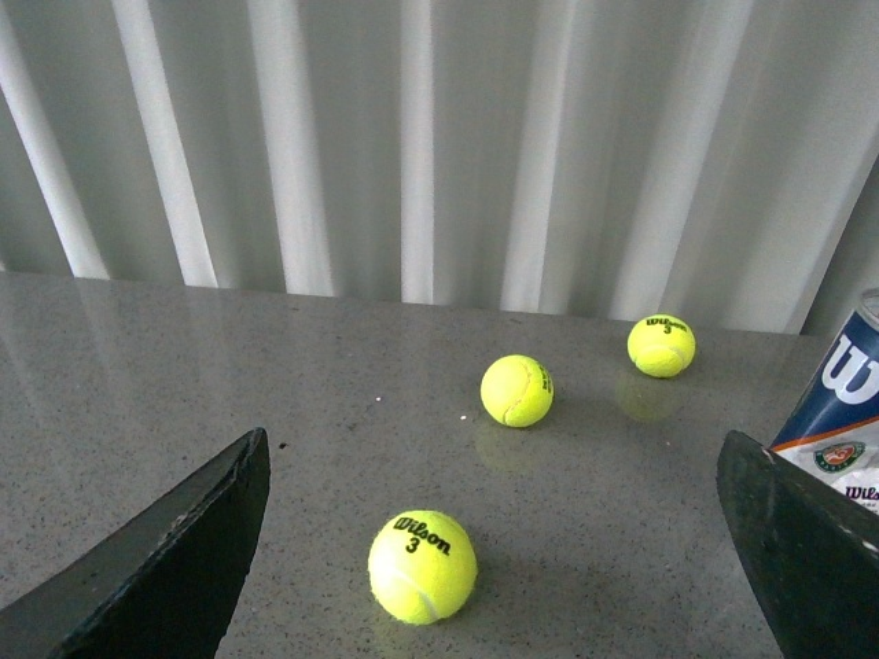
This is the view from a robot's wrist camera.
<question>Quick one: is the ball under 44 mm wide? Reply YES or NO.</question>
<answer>NO</answer>
